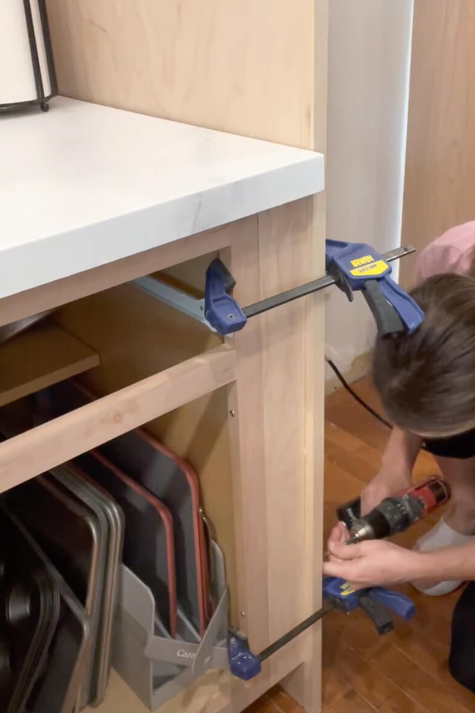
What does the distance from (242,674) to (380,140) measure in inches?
43.5

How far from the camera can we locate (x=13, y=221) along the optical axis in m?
0.51

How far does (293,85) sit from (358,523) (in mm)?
585

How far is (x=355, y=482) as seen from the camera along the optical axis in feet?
4.76

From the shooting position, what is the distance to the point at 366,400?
1.69 metres

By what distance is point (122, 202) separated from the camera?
1.76 feet

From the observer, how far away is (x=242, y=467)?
76 centimetres

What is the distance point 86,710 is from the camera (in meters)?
0.94

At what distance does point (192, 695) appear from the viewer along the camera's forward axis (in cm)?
92

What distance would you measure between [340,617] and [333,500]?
0.27 meters

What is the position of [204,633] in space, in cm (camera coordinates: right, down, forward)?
(-4, 35, 89)

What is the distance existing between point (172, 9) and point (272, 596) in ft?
2.27

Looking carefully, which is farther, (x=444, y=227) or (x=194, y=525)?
(x=444, y=227)

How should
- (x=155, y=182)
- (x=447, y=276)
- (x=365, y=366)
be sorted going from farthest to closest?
1. (x=365, y=366)
2. (x=447, y=276)
3. (x=155, y=182)

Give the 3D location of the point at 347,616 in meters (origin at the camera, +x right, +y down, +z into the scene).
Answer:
(0.19, 0.44, 1.19)

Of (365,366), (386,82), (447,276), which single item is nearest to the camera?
(447,276)

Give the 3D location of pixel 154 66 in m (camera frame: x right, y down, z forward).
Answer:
(-0.09, -0.31, 0.74)

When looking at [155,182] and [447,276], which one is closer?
[155,182]

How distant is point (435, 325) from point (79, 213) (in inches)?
15.5

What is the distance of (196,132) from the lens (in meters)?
0.71

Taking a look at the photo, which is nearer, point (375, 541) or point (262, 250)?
point (262, 250)

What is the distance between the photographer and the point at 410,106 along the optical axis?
1.48 meters

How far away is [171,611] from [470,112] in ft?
3.61
